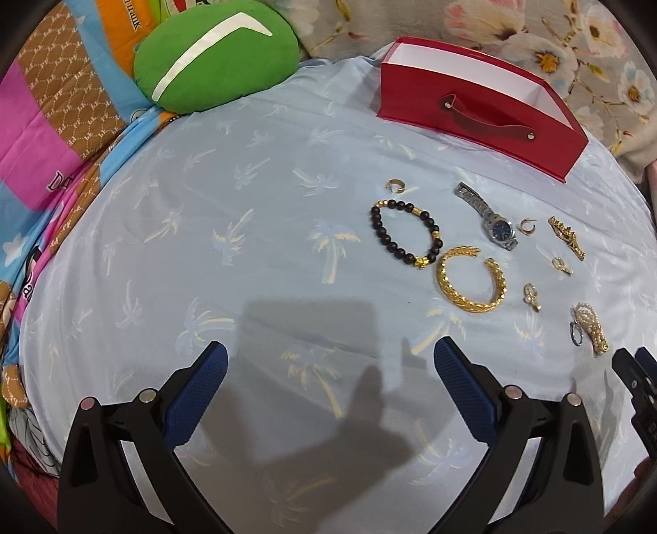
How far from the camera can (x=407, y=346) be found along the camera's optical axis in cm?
15.4

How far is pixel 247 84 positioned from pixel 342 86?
0.624ft

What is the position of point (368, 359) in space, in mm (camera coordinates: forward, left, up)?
(151, -26, -59)

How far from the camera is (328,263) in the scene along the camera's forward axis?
0.623 ft

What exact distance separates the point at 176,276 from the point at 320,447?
17.3cm

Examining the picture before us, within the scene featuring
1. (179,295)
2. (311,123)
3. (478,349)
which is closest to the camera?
(478,349)

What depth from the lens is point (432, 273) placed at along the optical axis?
0.18m

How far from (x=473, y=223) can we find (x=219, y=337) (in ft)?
0.77

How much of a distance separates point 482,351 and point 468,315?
29 mm

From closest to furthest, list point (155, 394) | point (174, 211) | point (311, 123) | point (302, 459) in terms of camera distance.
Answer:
point (155, 394)
point (302, 459)
point (174, 211)
point (311, 123)

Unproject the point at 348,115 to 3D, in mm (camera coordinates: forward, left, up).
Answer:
(305, -28, 209)

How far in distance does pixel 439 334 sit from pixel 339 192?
152 millimetres

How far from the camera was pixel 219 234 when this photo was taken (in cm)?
21.0

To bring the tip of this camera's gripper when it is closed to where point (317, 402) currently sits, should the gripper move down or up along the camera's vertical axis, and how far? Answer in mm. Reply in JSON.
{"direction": "down", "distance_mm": 48}

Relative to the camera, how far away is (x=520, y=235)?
0.20 meters

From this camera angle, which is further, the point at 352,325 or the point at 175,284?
the point at 175,284

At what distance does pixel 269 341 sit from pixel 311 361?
31 mm

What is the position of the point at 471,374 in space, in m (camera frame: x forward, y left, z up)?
(0.076, -0.053, -0.040)

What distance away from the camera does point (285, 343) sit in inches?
6.26

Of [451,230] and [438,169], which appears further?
[438,169]

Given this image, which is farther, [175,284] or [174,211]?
[174,211]

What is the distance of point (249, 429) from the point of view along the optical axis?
0.13 m

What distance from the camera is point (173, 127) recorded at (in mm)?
354

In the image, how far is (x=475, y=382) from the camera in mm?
72

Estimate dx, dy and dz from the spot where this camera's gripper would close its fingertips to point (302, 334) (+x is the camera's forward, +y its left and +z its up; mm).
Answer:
(32, 16, -10)

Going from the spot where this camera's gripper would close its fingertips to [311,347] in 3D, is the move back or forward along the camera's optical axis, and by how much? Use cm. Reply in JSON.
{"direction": "forward", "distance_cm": 2.7}

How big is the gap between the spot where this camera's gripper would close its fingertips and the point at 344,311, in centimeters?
4.1
